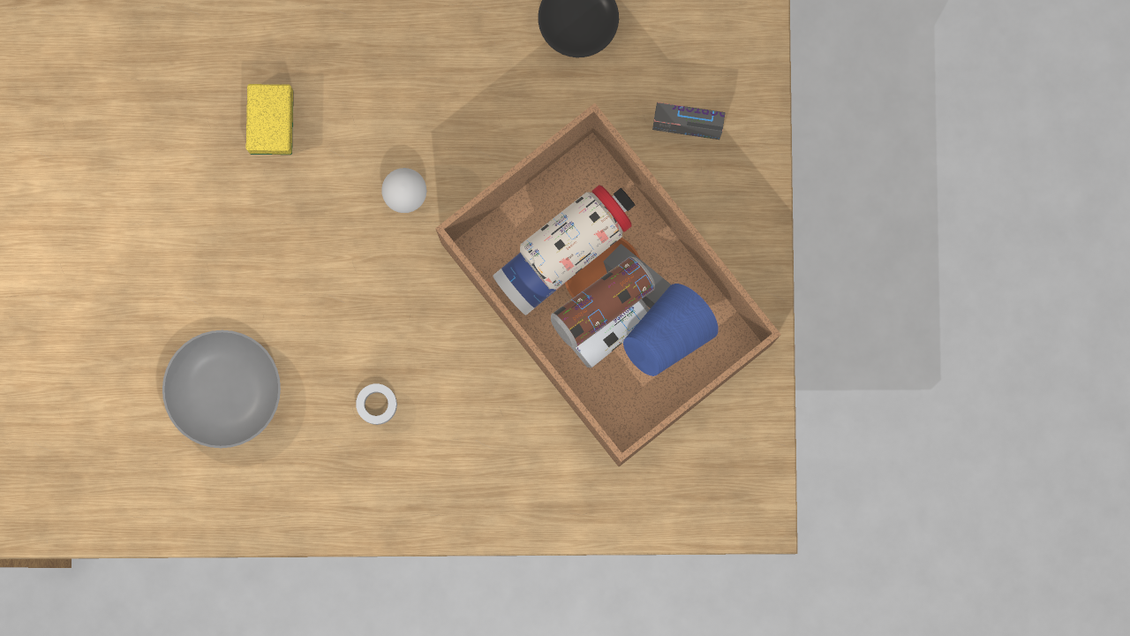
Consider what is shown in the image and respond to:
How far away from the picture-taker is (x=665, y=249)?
12.066 feet

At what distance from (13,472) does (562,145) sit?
0.847 meters

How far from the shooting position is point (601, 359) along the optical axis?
3.664 m

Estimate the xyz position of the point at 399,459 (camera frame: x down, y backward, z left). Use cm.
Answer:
(18.8, -365.6, 22.0)

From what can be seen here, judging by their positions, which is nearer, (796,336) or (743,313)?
(743,313)

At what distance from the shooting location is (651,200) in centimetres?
363.8

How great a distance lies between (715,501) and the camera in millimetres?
3650

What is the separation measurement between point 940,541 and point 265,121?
1.412 m

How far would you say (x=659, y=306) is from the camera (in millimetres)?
3529

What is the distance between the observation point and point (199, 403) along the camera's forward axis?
12.004 ft

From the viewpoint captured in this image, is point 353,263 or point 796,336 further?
point 796,336

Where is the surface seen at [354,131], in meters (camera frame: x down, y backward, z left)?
(-0.250, -3.696, 0.282)

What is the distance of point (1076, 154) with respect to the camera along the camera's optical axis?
4493mm

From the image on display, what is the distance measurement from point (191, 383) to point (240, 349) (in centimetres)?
8.0

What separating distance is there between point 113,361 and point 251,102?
391 mm

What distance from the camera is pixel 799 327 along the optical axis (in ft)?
14.656

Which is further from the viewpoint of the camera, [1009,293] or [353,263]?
[1009,293]

